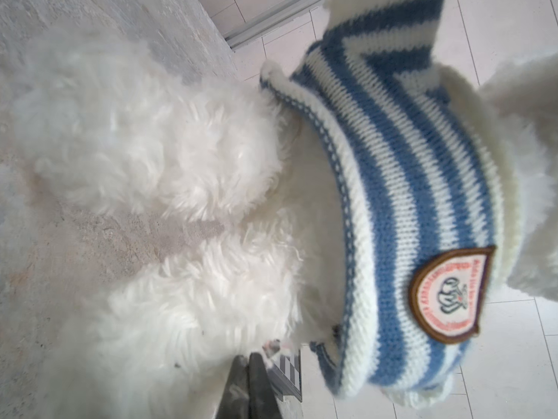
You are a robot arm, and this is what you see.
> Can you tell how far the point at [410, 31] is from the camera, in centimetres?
10.9
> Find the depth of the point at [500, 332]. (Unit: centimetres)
53.9
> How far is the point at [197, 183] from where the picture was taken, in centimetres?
9.0
